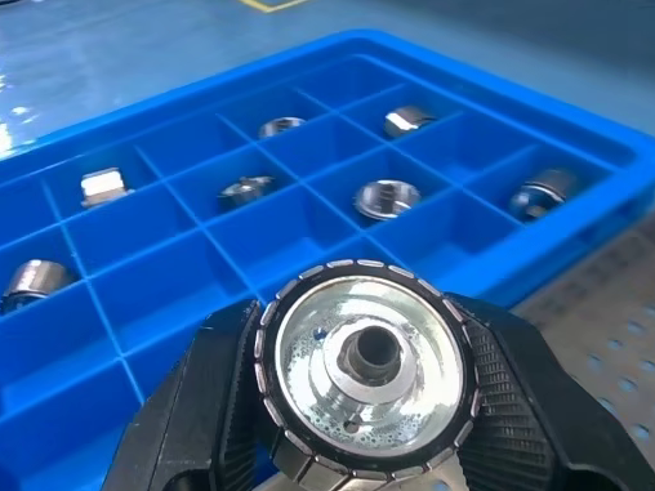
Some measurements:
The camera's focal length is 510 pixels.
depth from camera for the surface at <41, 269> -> ~224 mm.
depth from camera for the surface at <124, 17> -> ~595 mm.
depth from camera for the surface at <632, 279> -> ~242 mm.
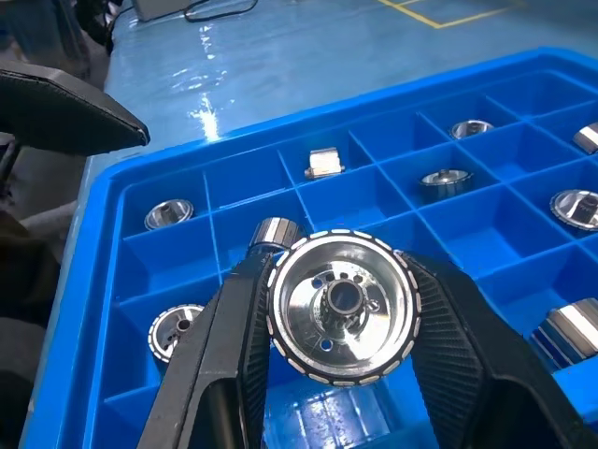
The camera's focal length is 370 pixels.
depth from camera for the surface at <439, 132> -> ~244 mm.
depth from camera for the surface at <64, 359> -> ~133 mm.
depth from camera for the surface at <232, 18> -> ~689 mm.
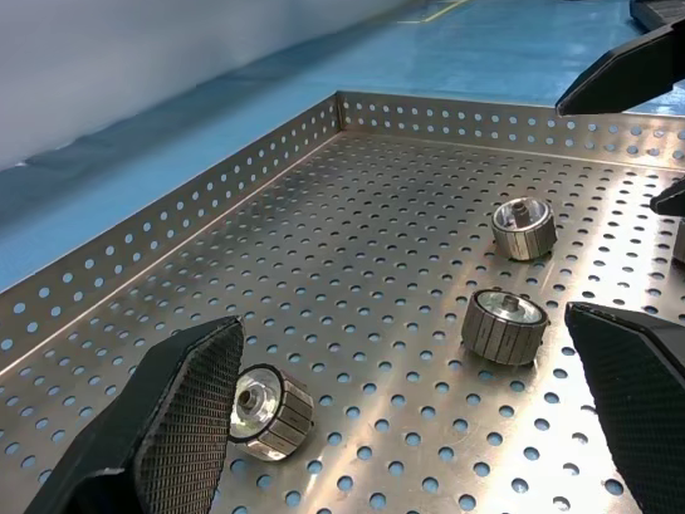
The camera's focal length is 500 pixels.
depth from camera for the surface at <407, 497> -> ~188 mm.
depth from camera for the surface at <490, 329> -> ~223 mm.
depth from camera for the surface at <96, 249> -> ~309 mm.
